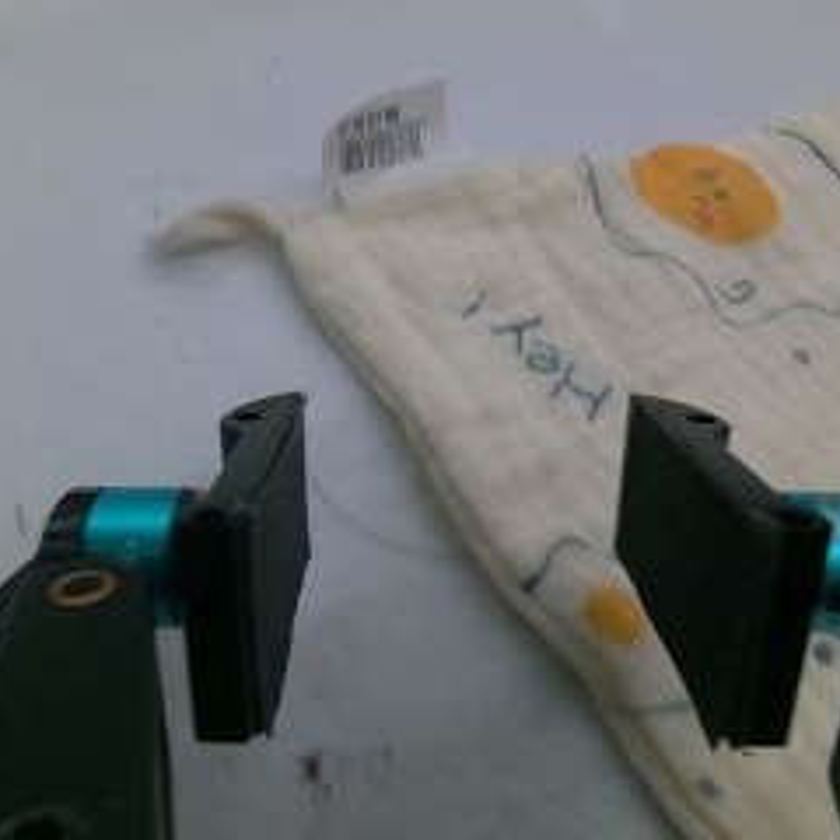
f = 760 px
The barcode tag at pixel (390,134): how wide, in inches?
About 0.7 in across.
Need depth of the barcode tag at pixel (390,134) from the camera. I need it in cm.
It's roughly 17.6 cm from the lens.
